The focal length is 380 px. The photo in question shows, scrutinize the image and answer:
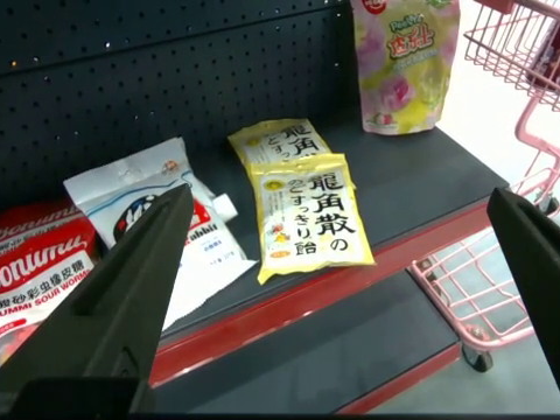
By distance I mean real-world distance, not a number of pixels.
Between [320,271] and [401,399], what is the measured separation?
0.547 m

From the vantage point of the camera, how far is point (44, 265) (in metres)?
0.412

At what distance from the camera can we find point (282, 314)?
43.3 centimetres

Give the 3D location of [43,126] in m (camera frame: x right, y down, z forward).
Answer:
(-0.291, -0.103, 0.502)

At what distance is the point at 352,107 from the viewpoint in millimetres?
661

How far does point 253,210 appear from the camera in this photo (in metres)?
0.502

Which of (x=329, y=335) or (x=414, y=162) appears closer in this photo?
(x=414, y=162)

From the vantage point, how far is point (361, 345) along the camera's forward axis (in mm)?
767

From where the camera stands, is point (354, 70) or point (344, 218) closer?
point (344, 218)

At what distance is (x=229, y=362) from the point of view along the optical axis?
0.765m

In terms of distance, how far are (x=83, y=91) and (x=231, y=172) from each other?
0.676 ft

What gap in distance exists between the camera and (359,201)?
509 mm

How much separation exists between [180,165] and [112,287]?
433 millimetres

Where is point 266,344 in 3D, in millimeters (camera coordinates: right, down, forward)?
(-26, 276, 782)

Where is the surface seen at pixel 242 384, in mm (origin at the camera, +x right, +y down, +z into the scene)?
(-72, 335, 735)

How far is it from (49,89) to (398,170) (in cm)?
45.8

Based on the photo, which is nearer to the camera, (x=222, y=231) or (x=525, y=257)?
(x=525, y=257)

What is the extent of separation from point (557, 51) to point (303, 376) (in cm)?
67.4

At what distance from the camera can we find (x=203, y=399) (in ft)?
2.376

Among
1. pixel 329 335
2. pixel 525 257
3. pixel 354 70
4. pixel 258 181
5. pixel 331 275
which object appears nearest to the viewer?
pixel 525 257

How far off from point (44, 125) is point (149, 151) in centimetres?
13.2

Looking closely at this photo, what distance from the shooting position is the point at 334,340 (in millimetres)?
778

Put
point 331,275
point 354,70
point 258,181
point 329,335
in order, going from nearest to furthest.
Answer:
point 331,275
point 258,181
point 354,70
point 329,335
